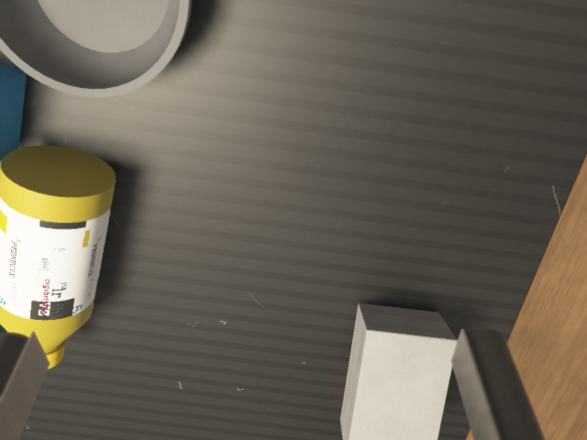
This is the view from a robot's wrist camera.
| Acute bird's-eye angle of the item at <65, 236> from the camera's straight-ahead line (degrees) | 14 degrees |
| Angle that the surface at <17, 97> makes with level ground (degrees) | 90 degrees |
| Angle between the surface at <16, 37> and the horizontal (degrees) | 78 degrees |
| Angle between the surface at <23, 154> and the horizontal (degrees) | 90 degrees |
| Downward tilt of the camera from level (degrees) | 62 degrees |
